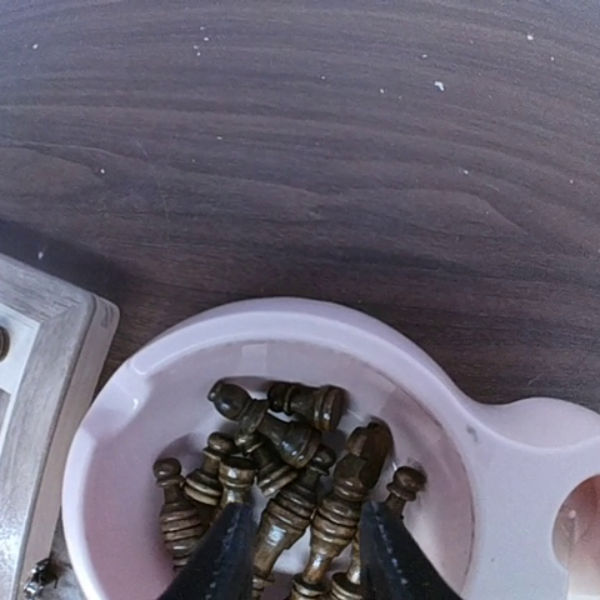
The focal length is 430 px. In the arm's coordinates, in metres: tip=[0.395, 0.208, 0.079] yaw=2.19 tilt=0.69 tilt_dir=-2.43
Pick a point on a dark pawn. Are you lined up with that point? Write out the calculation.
Dark pawn: at (320, 405)
Where the gripper would land if lowered straight down: (317, 488)
Offset right in the picture: about 0.002 m
Offset up in the picture: about 0.030 m
Picture right, in the arm's axes = (cos(yaw), sin(yaw)) = (cos(2.19), sin(2.19)) = (-0.580, 0.814)
Picture up, in the arm's axes = (-sin(yaw), cos(yaw)) = (-0.814, -0.580)
Move = offset right * picture right + offset up * picture up = 0.002 * (-0.580, 0.814) + 0.030 * (-0.814, -0.580) = (-0.026, -0.016) m
Target = tip + move = (0.395, 0.208) + (-0.026, -0.016) = (0.369, 0.192) m
Distance to move = sqrt((-0.026)^2 + (-0.016)^2) = 0.031 m
Lined up (within 0.02 m)? 0.031 >= 0.02, so no
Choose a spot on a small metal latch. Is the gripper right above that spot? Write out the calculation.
Small metal latch: at (41, 575)
Where the gripper would land if lowered straight down: (317, 488)
Offset right in the picture: about -0.129 m
Offset up in the picture: about -0.058 m
Picture right, in the arm's axes = (cos(yaw), sin(yaw)) = (cos(2.19), sin(2.19)) = (-0.580, 0.814)
Picture up, in the arm's axes = (-sin(yaw), cos(yaw)) = (-0.814, -0.580)
Move = offset right * picture right + offset up * picture up = -0.129 * (-0.580, 0.814) + (-0.058) * (-0.814, -0.580) = (0.122, -0.071) m
Target = tip + move = (0.395, 0.208) + (0.122, -0.071) = (0.517, 0.137) m
Distance to move = sqrt(0.122^2 + (-0.071)^2) = 0.141 m
Lined up (within 0.02 m)? 0.141 >= 0.02, so no
